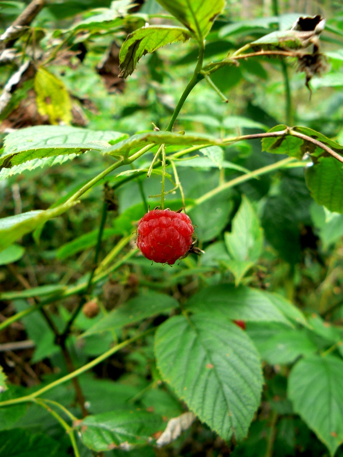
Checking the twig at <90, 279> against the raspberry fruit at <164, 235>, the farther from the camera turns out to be the twig.
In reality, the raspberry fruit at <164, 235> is 1.6 cm wide.
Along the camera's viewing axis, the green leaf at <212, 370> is 13.7 cm out.
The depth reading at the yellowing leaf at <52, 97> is 18.2 cm.
